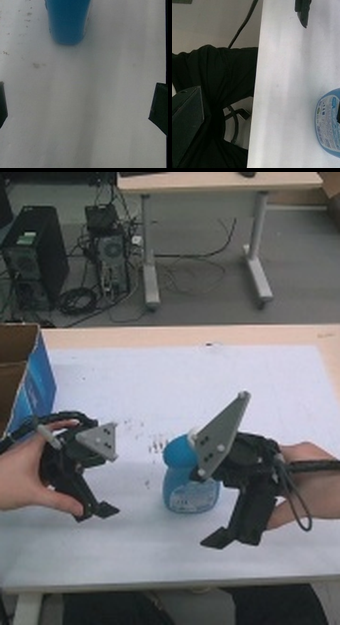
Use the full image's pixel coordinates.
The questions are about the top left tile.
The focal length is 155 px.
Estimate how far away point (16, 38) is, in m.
0.205
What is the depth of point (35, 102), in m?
0.188
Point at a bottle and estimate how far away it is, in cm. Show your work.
Position in the image: (68, 18)
Edges: (48, 21), (85, 21)
Size in pixels = 85 − 48 = 37 px
True size ≈ 3.8 cm
Depth = focal length × true size / size in pixels = 155 × 3.8 / 37 = 15.9 cm
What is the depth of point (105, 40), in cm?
20.3
